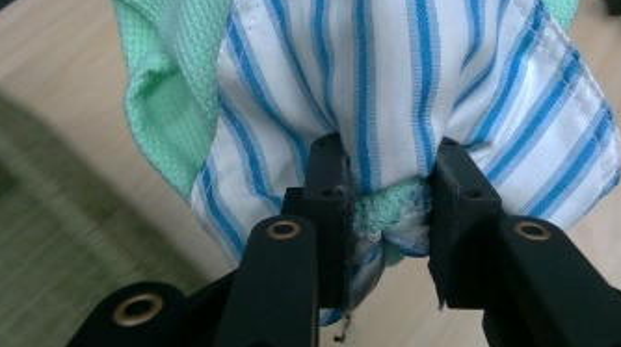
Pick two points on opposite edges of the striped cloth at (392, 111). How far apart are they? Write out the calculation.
True size ≈ 9.9 cm
Opposite edges: (220, 111), (610, 111)
Apparent size = 610 − 220 = 390 px
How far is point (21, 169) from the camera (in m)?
0.167
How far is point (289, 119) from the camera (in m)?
0.099
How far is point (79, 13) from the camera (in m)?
0.364
